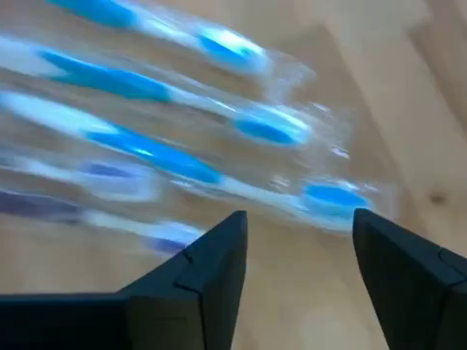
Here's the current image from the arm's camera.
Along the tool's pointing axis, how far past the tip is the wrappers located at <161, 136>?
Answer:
4.9 cm
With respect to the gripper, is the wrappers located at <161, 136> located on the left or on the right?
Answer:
Left
